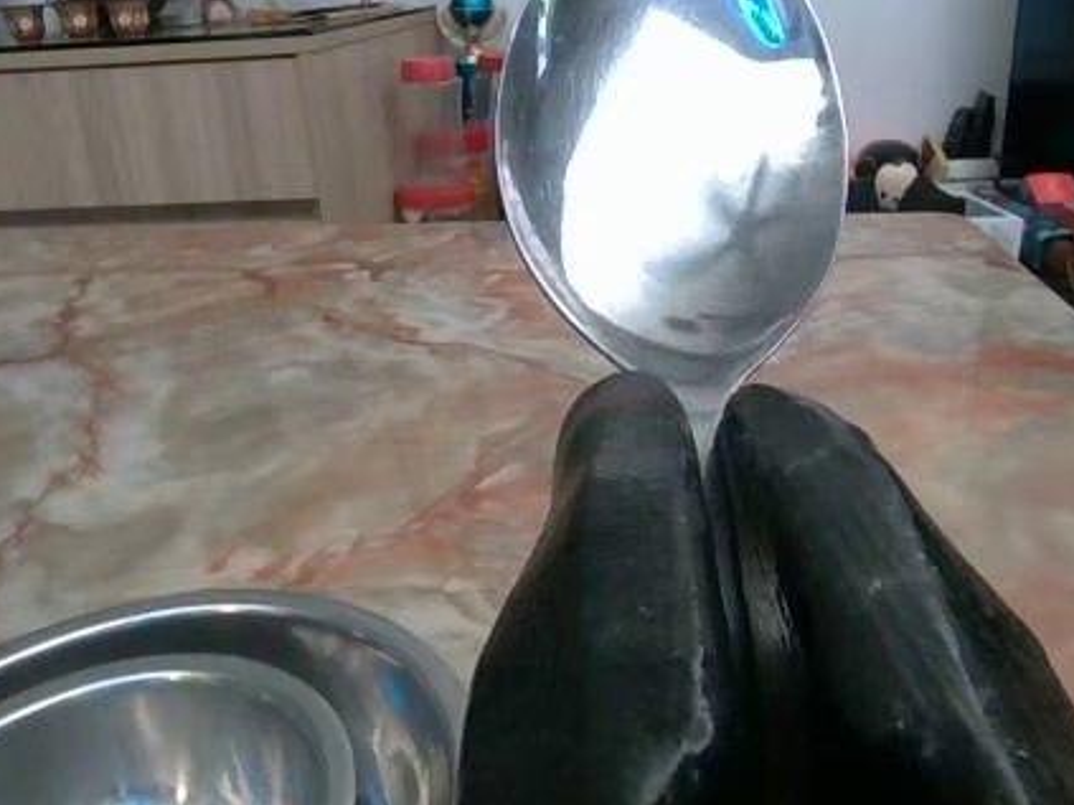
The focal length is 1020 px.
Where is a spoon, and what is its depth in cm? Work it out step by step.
Location: (671, 135)
Edges: (519, 21), (828, 261)
Size in pixels = sqrt((828 - 519)^2 + (261 - 21)^2) = 391 px
Actual size: about 4.6 cm
Depth = focal length * actual size / size in pixels = 1020 * 4.6 / 391 = 12.0 cm
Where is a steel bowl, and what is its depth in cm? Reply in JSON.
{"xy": [92, 796], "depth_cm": 25.0}
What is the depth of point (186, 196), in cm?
103.5
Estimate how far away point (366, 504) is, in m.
0.434
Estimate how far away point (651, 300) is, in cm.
11.8
